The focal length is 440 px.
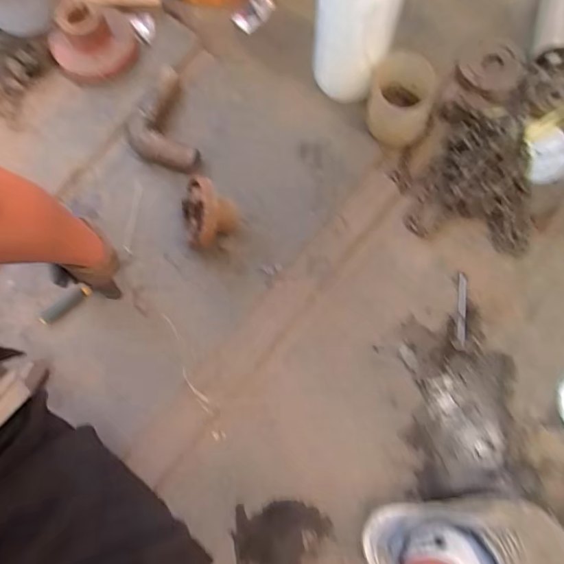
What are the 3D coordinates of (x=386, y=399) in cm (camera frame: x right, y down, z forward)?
(17.8, 20.0, 75.2)

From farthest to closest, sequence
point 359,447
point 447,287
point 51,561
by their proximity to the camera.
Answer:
point 447,287
point 359,447
point 51,561

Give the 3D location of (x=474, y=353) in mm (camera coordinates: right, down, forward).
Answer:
(336, 124, 773)

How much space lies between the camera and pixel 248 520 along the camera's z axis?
723 mm

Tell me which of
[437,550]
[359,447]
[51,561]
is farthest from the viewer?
[359,447]

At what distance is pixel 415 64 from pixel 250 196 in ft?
1.305

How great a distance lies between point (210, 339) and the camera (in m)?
0.776

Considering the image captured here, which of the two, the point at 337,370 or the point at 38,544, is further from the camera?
the point at 337,370

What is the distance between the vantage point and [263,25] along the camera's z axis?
0.958m

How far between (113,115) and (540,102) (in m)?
0.837

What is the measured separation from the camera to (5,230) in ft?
1.340

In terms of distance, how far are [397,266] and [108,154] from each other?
0.608 meters

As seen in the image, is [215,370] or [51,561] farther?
[215,370]

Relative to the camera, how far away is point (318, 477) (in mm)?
727

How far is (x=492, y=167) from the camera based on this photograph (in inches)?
31.78

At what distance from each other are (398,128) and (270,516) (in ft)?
2.310

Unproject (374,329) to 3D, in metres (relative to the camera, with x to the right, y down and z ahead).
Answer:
(0.165, 0.084, 0.787)

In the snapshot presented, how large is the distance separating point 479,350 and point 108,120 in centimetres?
83.2

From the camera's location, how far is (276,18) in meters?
0.960

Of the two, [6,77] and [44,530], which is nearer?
[44,530]

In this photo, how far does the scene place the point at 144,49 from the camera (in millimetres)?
907

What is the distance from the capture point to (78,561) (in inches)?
10.92

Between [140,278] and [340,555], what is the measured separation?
56.8 cm
